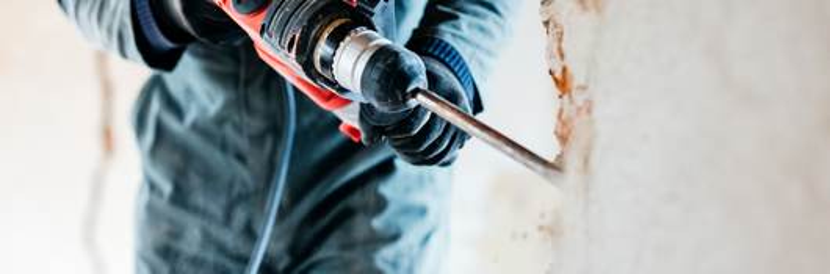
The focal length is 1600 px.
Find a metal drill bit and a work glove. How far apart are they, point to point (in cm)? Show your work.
Metal drill bit: at (487, 135), depth: about 134.4 cm
Work glove: at (415, 119), depth: about 145.6 cm
Gap in the image plane: about 6.2 cm
Depth gap = 145.6 - 134.4 = 11.2 cm
Total distance = sqrt(gap in the image plane^2 + depth gap^2) = sqrt(6.2^2 + 11.2^2) = 12.8 cm
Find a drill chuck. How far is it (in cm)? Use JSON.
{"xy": [356, 57], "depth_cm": 137.8}
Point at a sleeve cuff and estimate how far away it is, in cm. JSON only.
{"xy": [451, 63], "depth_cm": 149.3}
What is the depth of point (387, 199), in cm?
163.2
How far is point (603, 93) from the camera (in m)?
1.182
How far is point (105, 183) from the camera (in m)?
1.998
